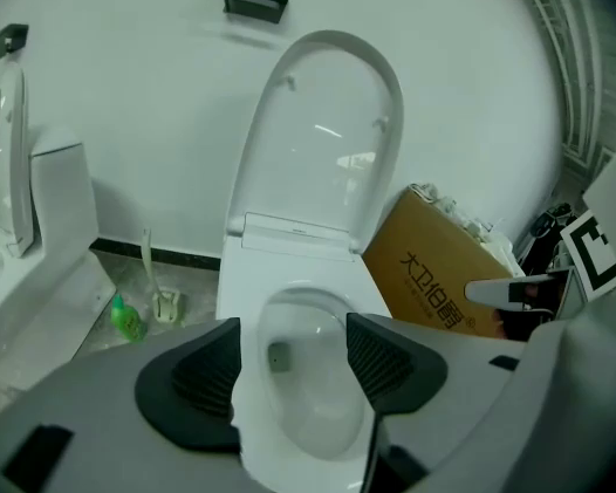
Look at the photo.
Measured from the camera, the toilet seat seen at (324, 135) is 14.5 inches away.
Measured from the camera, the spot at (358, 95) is 13.3 inches away.
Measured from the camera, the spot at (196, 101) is 14.4 inches away.
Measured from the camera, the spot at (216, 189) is 22.4 inches away.
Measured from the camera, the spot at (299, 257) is 16.4 inches away.
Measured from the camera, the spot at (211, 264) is 30.9 inches away.
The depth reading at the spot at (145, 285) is 23.7 inches.
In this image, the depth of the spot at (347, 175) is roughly 17.1 inches.
